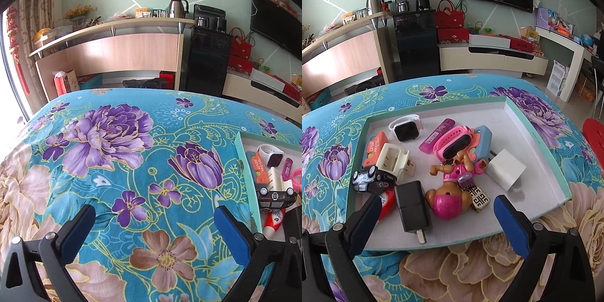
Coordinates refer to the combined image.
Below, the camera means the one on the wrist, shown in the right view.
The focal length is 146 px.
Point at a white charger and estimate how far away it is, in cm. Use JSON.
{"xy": [507, 174], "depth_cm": 16.4}
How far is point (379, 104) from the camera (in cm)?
32.1
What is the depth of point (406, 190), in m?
0.148
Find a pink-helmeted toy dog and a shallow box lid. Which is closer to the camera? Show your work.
Pink-helmeted toy dog: pixel (449, 199), depth: about 13.8 cm
Shallow box lid: pixel (539, 146), depth: about 19.5 cm
Comparison: 13.8 < 19.5
Closer to the camera: pink-helmeted toy dog
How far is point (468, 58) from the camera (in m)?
1.083
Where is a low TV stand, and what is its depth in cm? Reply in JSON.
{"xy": [494, 56], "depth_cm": 106.8}
